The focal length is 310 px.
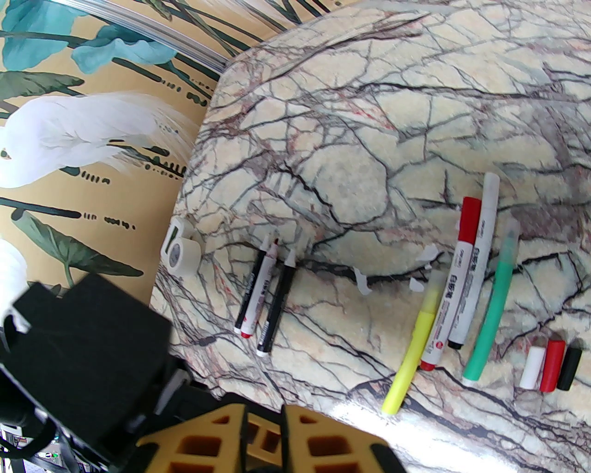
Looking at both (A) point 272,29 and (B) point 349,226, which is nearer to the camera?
(B) point 349,226

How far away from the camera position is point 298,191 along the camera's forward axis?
38.5cm

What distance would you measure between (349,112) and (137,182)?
0.520 m

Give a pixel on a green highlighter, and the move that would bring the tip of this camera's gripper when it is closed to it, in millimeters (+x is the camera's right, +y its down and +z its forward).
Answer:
(494, 309), offset (166, 3, 86)

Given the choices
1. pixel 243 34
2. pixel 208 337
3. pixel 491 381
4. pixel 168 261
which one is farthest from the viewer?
pixel 243 34

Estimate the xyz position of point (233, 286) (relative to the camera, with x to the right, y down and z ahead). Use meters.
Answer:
(-0.046, 0.065, 0.435)

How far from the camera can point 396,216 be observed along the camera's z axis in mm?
275

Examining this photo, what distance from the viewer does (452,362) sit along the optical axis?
0.658 ft

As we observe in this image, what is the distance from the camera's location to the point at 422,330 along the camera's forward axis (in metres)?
0.218

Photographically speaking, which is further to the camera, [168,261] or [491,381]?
[168,261]

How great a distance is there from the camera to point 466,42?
0.763ft

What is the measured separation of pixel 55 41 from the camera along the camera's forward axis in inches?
18.35

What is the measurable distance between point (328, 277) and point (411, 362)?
131mm

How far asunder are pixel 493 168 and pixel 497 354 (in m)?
0.154

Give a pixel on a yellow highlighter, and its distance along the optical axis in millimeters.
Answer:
(416, 346), 217 millimeters

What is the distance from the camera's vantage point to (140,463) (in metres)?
0.049

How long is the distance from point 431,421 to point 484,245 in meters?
0.150

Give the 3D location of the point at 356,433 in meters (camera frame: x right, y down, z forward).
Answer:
(0.022, 0.048, 0.063)

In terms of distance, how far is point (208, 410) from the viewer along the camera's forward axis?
0.399 ft

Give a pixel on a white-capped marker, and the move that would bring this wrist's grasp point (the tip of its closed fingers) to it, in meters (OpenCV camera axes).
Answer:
(482, 231), offset (0.165, -0.055, 0.106)
